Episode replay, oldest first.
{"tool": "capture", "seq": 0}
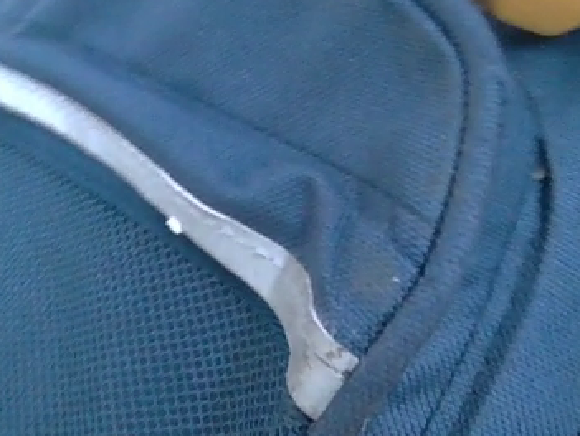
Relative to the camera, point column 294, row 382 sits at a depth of 86mm.
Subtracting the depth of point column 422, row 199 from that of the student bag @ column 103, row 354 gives 24mm.
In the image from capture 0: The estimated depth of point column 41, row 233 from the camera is 134mm.
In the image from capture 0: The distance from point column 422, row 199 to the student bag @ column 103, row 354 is 63mm.
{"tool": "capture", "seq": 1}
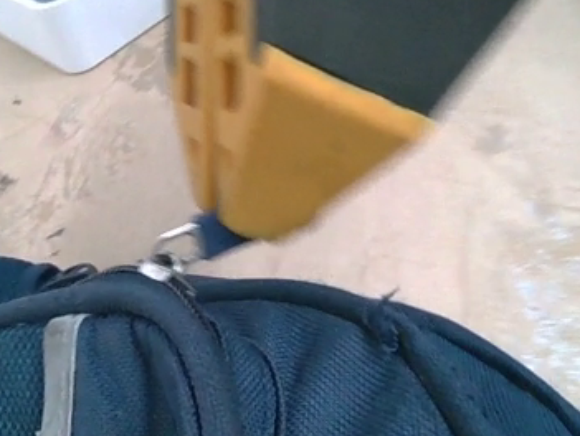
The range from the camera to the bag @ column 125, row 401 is 109mm.
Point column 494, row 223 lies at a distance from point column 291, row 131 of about 239mm.
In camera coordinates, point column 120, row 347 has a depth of 114mm.
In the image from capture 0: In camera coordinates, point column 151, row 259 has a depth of 114mm.
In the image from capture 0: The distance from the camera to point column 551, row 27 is 117mm.
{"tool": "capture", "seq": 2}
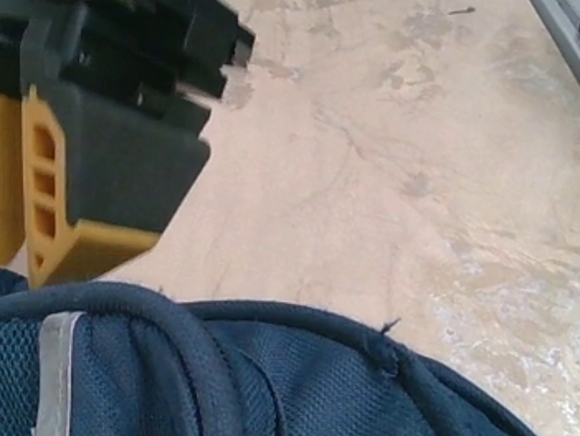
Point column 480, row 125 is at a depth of 443mm.
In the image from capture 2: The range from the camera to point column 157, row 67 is 181mm.
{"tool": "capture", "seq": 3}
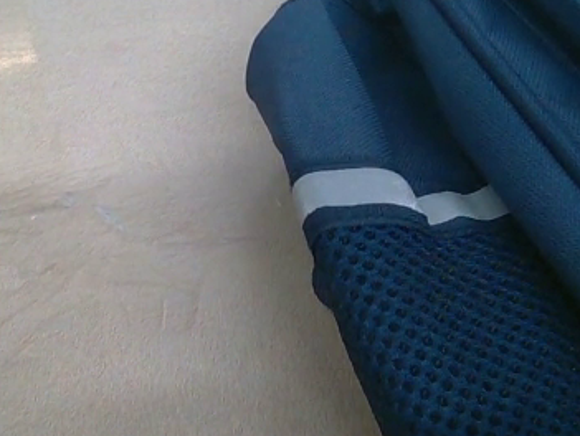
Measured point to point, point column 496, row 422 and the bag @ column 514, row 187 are 50mm apart.
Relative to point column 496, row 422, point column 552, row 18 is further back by 44mm.
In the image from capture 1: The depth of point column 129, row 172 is 404mm.
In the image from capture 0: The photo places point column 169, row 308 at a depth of 108mm.
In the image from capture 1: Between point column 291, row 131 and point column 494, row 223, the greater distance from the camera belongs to point column 494, row 223.
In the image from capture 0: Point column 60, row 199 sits 133mm from the camera.
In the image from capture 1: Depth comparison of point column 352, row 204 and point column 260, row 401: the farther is point column 352, row 204.
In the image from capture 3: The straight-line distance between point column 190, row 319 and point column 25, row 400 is 51mm.
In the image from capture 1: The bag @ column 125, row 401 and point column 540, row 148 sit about 304mm from each other.
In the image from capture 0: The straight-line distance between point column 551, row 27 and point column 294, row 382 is 76mm.
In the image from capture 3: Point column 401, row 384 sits 121mm from the camera.
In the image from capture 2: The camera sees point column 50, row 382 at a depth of 108mm.
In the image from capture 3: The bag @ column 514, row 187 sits 141mm from the camera.
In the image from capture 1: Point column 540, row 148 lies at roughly 359mm from the camera.
